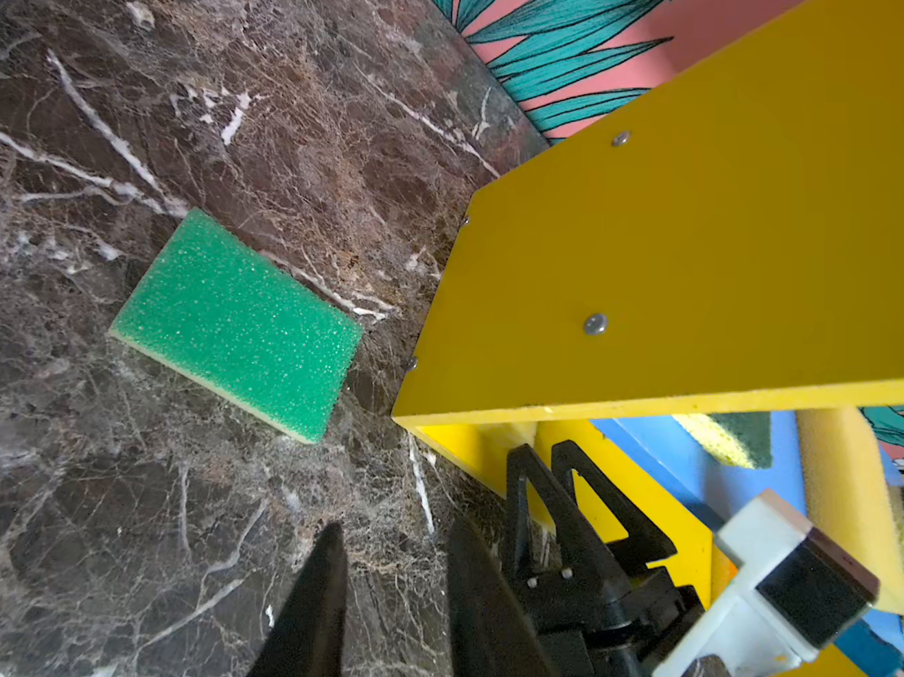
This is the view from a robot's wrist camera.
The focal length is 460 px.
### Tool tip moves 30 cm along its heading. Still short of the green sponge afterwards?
no

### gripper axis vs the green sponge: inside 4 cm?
no

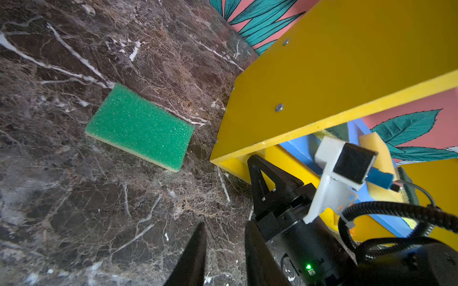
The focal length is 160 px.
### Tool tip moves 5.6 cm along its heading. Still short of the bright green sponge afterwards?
yes

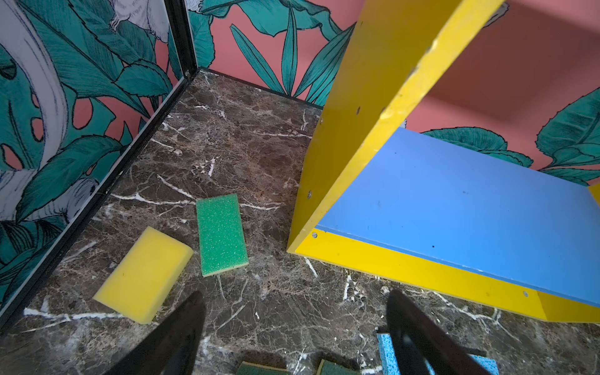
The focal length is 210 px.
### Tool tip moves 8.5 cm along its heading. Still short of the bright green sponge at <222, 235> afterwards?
yes

